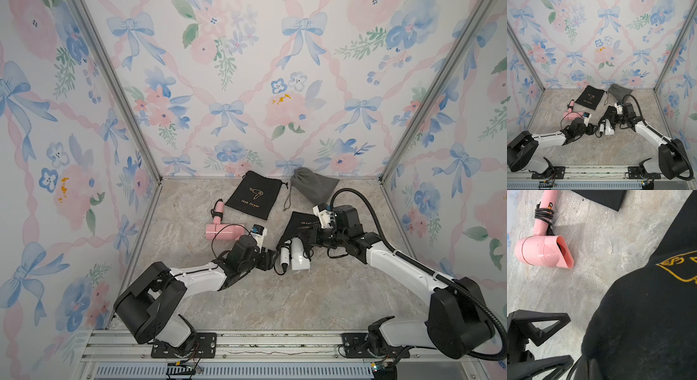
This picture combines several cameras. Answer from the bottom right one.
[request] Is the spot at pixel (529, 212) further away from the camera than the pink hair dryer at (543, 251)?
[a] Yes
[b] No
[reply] [a]
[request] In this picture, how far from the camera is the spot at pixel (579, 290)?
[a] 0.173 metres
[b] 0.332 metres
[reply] [b]
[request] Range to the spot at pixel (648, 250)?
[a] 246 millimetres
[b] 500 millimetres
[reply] [a]
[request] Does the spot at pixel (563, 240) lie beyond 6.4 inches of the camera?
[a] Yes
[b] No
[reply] [a]
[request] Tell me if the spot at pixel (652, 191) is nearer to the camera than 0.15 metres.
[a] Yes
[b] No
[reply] [b]
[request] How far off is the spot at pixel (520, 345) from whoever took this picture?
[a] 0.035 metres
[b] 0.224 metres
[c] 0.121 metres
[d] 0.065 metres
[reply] [b]
